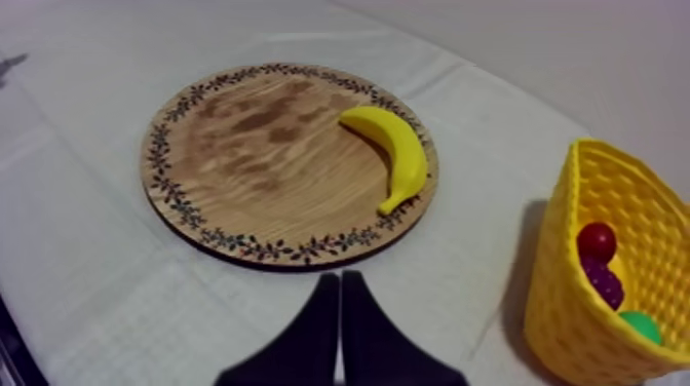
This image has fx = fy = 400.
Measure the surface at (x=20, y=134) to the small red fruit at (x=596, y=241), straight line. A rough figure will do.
638 mm
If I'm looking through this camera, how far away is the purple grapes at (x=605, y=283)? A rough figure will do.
297 mm
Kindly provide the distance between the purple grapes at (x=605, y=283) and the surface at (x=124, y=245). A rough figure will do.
410 mm
